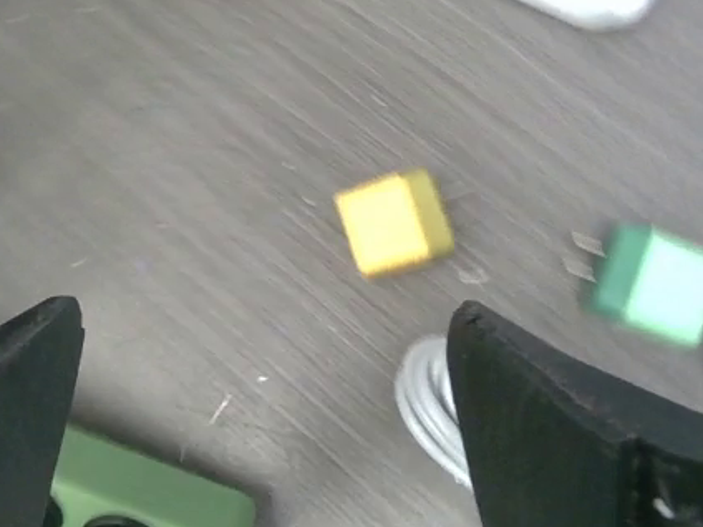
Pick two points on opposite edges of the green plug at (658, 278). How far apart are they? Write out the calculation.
Actual size ~ 4.5 cm
Edges: (638, 331), (676, 235)
Size in the image = sqrt((676 - 638)**2 + (331 - 235)**2) = 103 px
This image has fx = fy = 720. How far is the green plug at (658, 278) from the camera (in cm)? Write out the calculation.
Depth = focal length * actual size / size in the image = 720 * 4.5 / 103 = 31.5 cm
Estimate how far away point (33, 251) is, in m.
0.38
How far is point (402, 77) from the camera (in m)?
0.37
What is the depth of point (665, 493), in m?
0.07
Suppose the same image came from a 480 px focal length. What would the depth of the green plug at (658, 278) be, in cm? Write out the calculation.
Depth = focal length * actual size / size in the image = 480 * 4.5 / 103 = 21.0 cm
